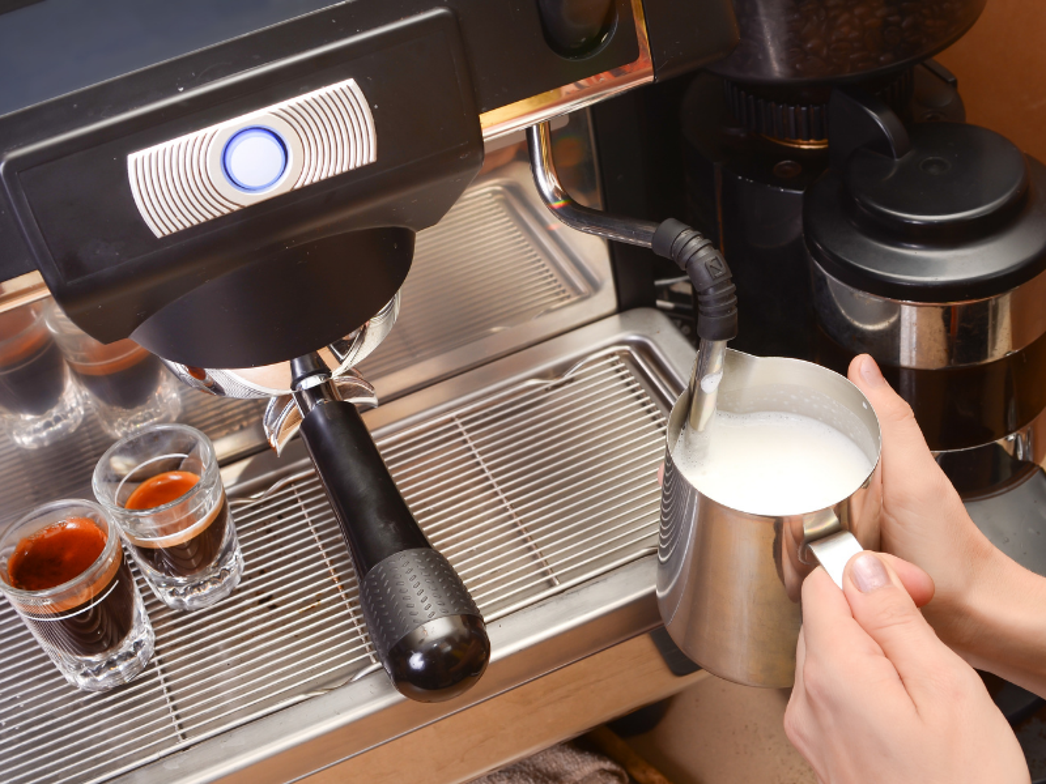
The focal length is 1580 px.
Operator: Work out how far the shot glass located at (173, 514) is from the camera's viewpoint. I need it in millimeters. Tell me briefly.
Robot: Approximately 649 mm.
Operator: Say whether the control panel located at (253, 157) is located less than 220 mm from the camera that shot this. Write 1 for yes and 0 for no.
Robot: 0
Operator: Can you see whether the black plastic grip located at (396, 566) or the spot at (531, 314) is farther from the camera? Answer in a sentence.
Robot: The farther one is the spot at (531, 314).
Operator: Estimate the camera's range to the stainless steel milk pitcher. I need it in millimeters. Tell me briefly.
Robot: Close to 549 mm.
